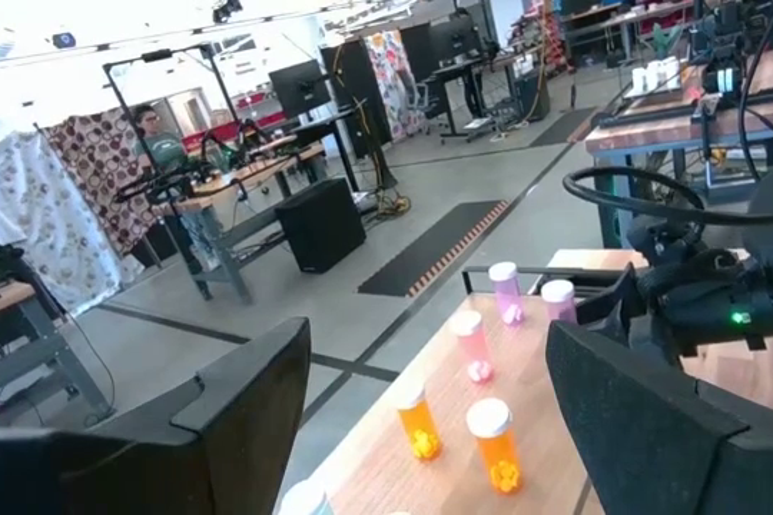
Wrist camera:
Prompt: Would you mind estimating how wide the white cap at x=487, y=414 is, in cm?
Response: Probably around 2.7 cm.

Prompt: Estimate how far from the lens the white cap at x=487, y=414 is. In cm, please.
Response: Roughly 29.0 cm.

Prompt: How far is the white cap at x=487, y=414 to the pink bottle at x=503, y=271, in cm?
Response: Around 19.7 cm.

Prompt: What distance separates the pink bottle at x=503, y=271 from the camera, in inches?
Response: That's 18.1 in.

